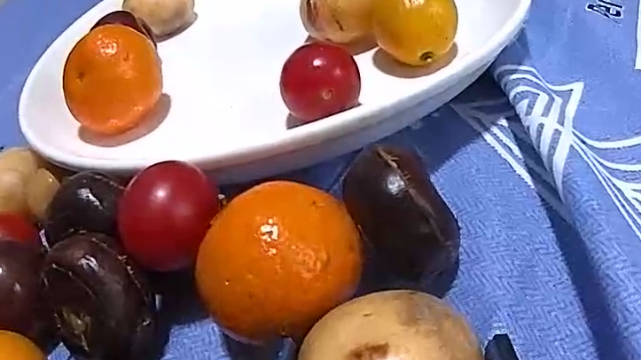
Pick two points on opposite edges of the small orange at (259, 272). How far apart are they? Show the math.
True size ≈ 4.5 cm
Edges: (210, 313), (343, 206)
Size in pixels = √((343 − 210)² + (313 − 206)²) = 171 px
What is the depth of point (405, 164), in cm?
14.4
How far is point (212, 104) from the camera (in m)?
0.234
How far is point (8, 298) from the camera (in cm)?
13.8
